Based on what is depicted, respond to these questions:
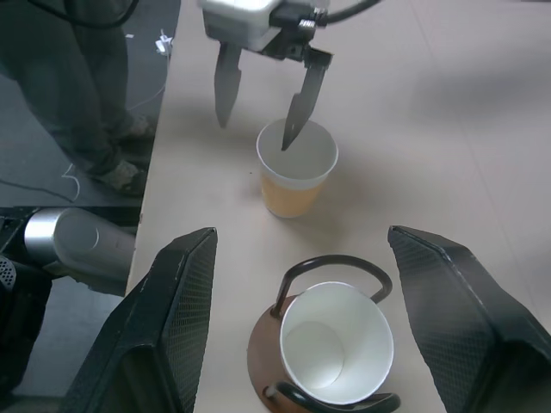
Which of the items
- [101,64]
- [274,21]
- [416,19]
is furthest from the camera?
[101,64]

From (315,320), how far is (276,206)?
11.2 cm

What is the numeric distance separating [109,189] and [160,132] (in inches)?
33.56

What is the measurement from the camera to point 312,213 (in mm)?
362

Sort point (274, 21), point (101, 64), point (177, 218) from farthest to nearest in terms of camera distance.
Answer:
point (101, 64)
point (177, 218)
point (274, 21)

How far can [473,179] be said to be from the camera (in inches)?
15.97

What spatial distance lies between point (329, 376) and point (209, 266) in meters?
0.237

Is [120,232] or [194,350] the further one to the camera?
[120,232]

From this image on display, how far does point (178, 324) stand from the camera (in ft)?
0.218

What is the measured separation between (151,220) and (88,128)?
0.710 metres

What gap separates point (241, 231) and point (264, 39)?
0.621 feet

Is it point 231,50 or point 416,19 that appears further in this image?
point 416,19

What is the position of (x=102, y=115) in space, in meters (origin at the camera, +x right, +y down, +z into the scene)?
(-0.502, -0.274, 1.001)

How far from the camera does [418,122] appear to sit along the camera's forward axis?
44.3 cm

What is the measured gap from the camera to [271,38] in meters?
0.216

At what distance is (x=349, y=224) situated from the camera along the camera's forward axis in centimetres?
36.0

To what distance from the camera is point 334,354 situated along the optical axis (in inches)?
11.59

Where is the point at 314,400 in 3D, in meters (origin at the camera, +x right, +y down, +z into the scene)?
(0.022, 0.100, 0.177)

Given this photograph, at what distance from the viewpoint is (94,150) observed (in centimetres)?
97.3

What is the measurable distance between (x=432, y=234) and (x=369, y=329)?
0.174 m

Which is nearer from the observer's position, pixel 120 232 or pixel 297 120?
pixel 297 120

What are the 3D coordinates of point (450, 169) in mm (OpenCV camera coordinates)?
(216, -47, 409)

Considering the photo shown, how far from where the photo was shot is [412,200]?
381 mm
